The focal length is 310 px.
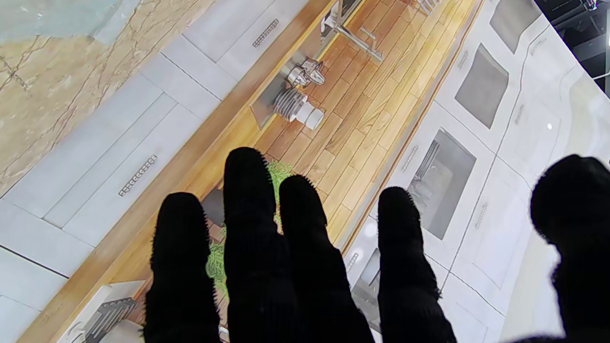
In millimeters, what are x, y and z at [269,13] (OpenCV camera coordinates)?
(-67, -310, 632)

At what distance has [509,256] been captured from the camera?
65.4cm

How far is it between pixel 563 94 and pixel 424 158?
1.861 ft

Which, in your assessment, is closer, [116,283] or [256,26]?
[116,283]

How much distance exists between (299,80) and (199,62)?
183 millimetres

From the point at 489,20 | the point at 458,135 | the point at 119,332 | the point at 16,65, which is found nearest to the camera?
the point at 16,65

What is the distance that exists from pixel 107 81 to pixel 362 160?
0.429 meters

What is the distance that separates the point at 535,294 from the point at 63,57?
91.4cm

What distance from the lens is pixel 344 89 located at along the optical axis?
64.0 cm

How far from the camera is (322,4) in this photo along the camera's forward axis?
0.676 metres

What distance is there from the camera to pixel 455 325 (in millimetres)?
583

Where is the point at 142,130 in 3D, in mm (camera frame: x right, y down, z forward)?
(-256, -65, 520)

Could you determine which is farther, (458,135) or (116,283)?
(458,135)

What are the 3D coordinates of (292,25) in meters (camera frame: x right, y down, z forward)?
(-0.022, -0.294, 0.645)

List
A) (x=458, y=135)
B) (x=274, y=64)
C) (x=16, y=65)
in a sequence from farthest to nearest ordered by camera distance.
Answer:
(x=458, y=135) → (x=274, y=64) → (x=16, y=65)

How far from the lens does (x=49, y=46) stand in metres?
0.302

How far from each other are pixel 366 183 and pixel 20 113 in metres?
0.498

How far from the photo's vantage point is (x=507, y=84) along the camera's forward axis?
0.780 m

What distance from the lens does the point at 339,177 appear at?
600 millimetres

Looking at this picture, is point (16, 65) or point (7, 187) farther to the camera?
point (7, 187)

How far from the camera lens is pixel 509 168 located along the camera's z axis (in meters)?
0.710

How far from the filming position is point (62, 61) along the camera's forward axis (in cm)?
33.4

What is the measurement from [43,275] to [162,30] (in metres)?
0.380
